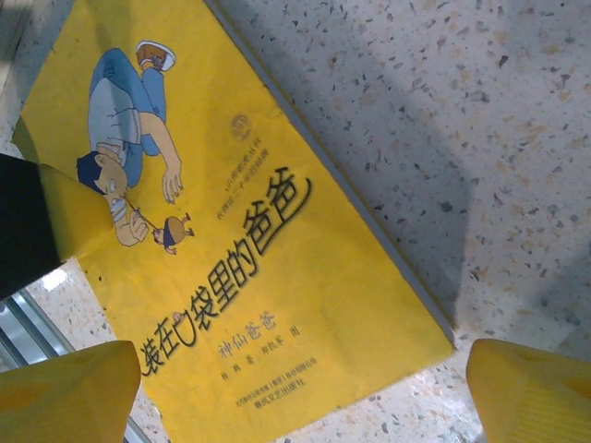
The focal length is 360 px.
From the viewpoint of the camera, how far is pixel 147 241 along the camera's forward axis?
16.9 centimetres

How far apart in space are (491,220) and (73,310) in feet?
0.751

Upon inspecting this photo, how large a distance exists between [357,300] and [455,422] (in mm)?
57

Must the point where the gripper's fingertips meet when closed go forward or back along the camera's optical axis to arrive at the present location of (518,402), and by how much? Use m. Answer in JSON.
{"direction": "back", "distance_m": 0.020}

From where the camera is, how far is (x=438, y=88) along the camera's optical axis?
0.121 m

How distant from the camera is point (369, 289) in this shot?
11.9cm

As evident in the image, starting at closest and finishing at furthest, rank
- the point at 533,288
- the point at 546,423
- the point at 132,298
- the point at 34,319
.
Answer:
the point at 546,423, the point at 533,288, the point at 132,298, the point at 34,319

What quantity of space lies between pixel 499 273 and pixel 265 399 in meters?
0.099

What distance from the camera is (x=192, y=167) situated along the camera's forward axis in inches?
5.95

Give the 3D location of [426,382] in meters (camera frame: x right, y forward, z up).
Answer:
(0.047, 0.130, -0.057)

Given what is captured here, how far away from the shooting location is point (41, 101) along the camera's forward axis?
7.50 inches

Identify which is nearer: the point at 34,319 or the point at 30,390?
the point at 30,390

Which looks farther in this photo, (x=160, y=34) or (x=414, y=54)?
(x=160, y=34)

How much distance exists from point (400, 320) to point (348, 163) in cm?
5.9

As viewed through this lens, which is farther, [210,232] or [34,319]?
[34,319]

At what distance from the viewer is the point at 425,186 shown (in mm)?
125

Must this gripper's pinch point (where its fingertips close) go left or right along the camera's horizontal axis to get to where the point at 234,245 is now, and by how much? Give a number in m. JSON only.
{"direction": "left", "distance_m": 0.027}

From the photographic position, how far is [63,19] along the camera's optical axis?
20.2 cm

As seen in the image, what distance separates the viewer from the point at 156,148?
15.8 cm

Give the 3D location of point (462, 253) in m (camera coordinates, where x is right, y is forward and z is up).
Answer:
(0.056, 0.121, -0.009)

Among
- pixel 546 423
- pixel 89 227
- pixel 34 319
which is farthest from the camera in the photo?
pixel 34 319

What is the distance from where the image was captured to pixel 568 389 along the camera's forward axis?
6.5 centimetres

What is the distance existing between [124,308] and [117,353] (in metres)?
0.108

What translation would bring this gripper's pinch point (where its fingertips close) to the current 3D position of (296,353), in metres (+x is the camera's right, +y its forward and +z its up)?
(-0.001, 0.041, -0.013)

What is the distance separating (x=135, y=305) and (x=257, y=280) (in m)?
0.076

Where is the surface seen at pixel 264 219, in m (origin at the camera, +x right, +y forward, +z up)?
(-0.012, 0.137, 0.002)

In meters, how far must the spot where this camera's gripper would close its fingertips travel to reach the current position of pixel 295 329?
0.041
